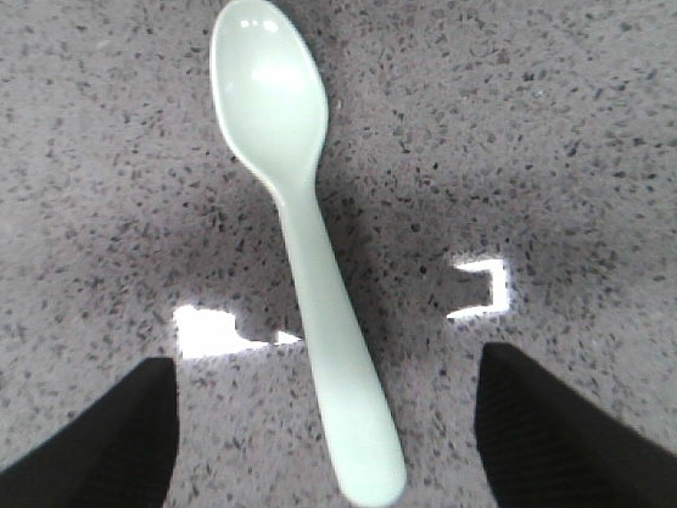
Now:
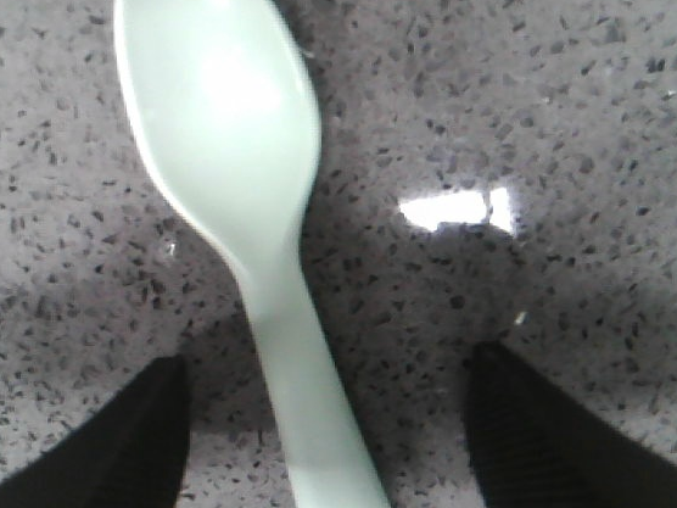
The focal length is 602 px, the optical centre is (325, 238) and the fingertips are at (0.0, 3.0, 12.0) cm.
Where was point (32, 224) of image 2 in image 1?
[145, 175]
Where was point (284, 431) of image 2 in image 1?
[301, 301]
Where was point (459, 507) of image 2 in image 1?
[421, 375]
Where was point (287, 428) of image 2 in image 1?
[303, 298]
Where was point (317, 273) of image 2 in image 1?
[325, 207]
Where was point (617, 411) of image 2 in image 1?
[524, 303]
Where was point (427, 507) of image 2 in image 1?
[399, 375]
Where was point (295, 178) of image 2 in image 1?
[312, 134]
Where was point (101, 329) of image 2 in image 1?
[184, 245]
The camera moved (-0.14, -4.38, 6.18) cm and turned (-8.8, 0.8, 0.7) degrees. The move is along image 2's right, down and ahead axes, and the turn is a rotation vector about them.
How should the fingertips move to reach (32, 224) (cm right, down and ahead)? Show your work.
Match in image 1: (145, 175)
Lens distortion: small
With the camera's turn undone = (145, 175) rotated by (8.8, -0.8, -0.7) degrees = (129, 81)
Shift in y = 81 − 224 = -143 px
Pixels from centre = 81 − 238 = -157 px
Depth = (focal length × move down − pixels from centre × move ahead) / shift = (602 × (-4.38) − (-157) × 6.18) / (-143) = (-2636.76 − (-970.26)) / (-143) = -1666.5 / (-143) = 11.7 cm
Right of the camera = (x − centre x) × depth / focal length = (32 − 325) × 11.7 / 602 = -5.7 cm
Down from the camera = (y − centre y) × depth / focal length = (224 − 238) × 11.7 / 602 = -0.3 cm
From the fingertips = (right, down, depth) − fingertips = (-5.7, -0.3, 11.7) − (0.0, 3.0, 12.0) = (-5.7, -3.3, -0.3) cm
Between the fingers? no
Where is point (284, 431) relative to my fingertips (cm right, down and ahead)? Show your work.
Match in image 1: (301, 301)
Lens distortion: small
With the camera's turn undone = (301, 301) rotated by (8.8, -0.8, -0.7) degrees = (293, 209)
Shift in y = 209 − 431 = -222 px
Pixels from centre = 209 − 238 = -29 px
Depth = (focal length × move down − pixels from centre × move ahead) / shift = (602 × (-4.38) − (-29) × 6.18) / (-222) = (-2636.76 − (-179.22)) / (-222) = -2457.54 / (-222) = 11.1 cm
Right of the camera = (x − centre x) × depth / focal length = (284 − 325) × 11.1 / 602 = -0.8 cm
Down from the camera = (y − centre y) × depth / focal length = (431 − 238) × 11.1 / 602 = 3.6 cm
From the fingertips = (right, down, depth) − fingertips = (-0.8, 3.6, 11.1) − (0.0, 3.0, 12.0) = (-0.8, 0.6, -0.9) cm
Between the fingers? yes
